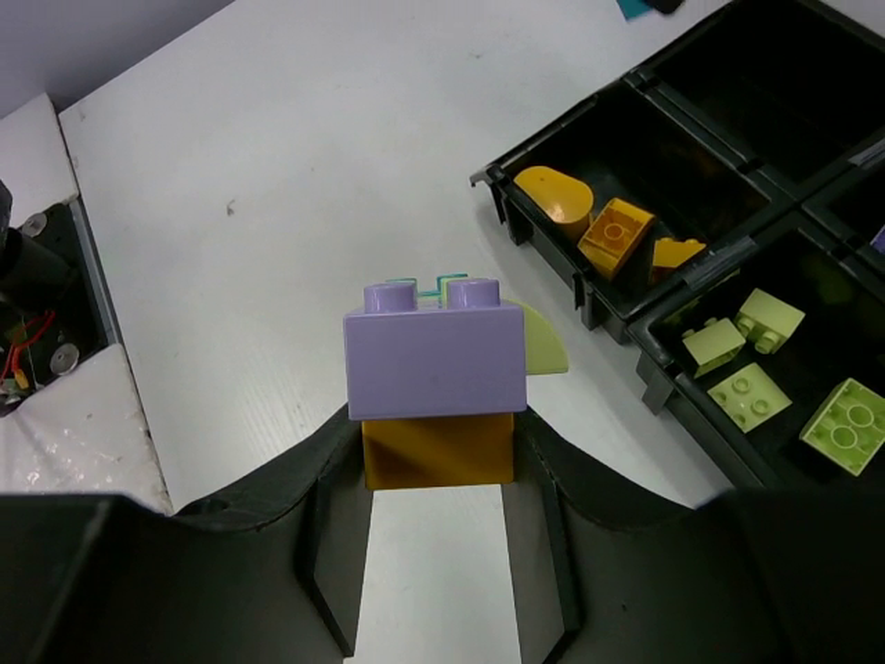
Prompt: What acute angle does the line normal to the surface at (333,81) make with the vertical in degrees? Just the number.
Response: 0

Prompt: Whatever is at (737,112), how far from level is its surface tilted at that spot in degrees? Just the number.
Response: 1

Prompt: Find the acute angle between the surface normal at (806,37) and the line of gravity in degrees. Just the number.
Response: 90

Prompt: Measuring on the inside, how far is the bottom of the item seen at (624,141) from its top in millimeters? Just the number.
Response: 76

